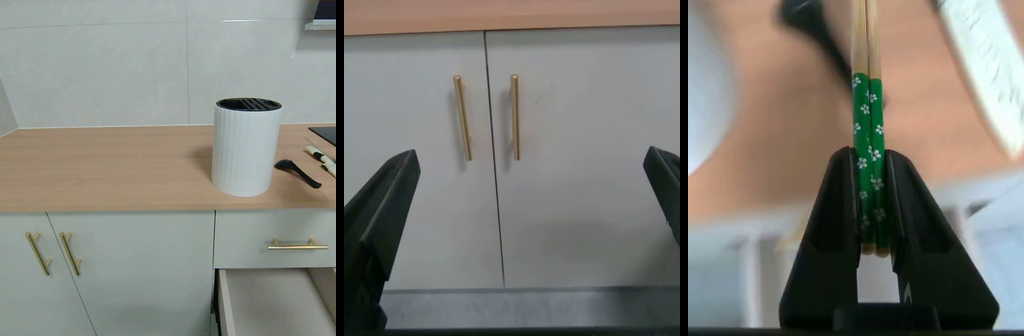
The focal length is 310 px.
**Is the knife at [988, 64] more remote from the camera than the spoon at [811, 22]?
A: Yes
B: No**
B: No

**Is point [988, 51] more remote from the camera than point [791, 31]?
A: Yes
B: No**
B: No

**Is point [766, 103] more remote from the camera than point [990, 148]?
A: Yes
B: No**
A: Yes

**Is point [999, 69] more remote from the camera than point [901, 21]?
A: Yes
B: No**
B: No

**distance from camera to point [920, 109]?
A: 40.6 inches
B: 15.5 inches
C: 25.1 inches
D: 9.6 inches**
D: 9.6 inches

